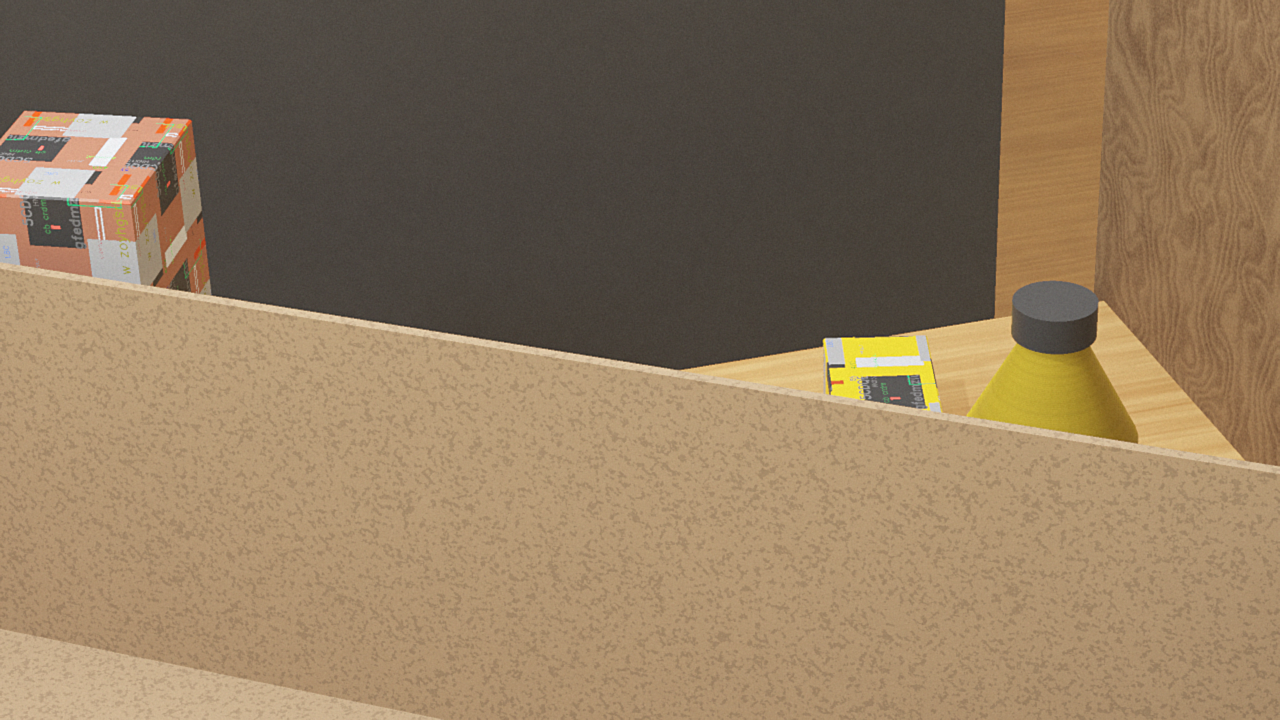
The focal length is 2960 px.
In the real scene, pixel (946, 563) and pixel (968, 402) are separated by 32.3 cm, point to point.
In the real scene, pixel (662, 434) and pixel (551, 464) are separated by 4.7 cm, point to point.
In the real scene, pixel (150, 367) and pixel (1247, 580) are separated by 40.4 cm, point to point.
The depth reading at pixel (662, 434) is 102.3 cm.
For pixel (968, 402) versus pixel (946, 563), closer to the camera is pixel (946, 563).
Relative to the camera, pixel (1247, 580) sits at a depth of 96.7 cm.
